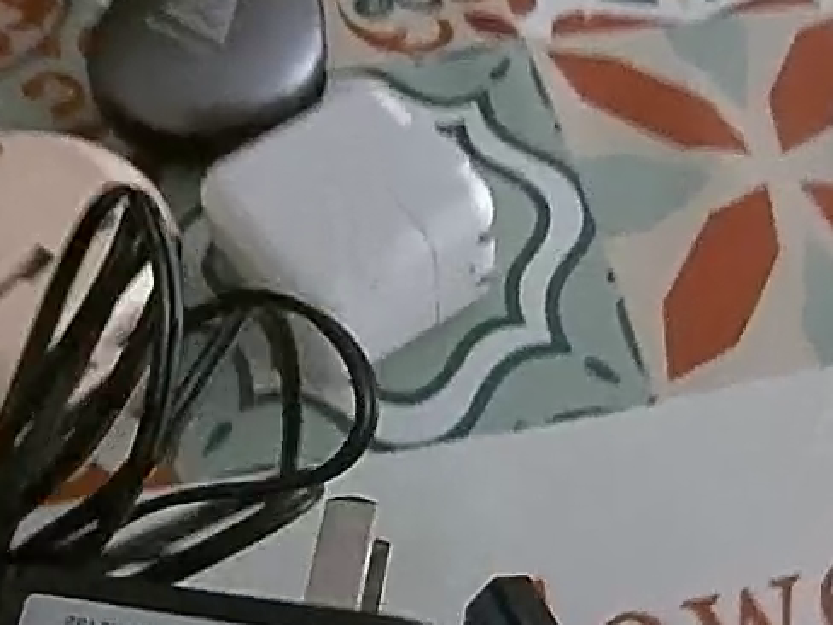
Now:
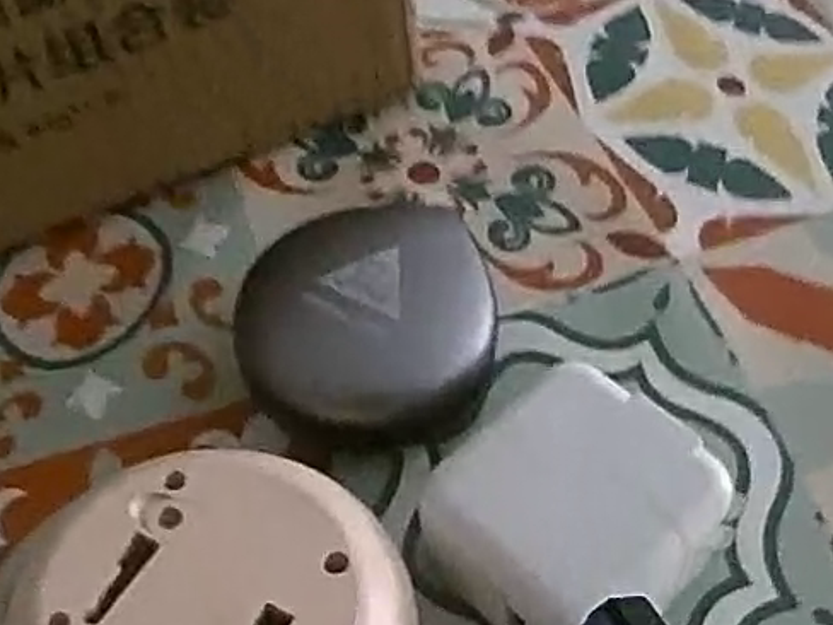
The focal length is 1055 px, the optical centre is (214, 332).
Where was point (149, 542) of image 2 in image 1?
out of view
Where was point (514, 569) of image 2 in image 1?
[270, 251]
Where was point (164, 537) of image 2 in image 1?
out of view
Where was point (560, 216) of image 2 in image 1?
out of view
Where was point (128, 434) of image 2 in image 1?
out of view
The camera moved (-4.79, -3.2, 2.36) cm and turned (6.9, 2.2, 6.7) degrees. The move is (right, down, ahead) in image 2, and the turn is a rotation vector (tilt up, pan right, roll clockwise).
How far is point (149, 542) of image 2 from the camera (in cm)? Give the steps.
In image 1: out of view, so can't triangulate
Depth by eye ~ 17.6 cm
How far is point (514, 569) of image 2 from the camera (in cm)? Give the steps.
In image 1: (270, 251)
Lens distortion: too large to triangulate
Depth by eye ~ 16.5 cm
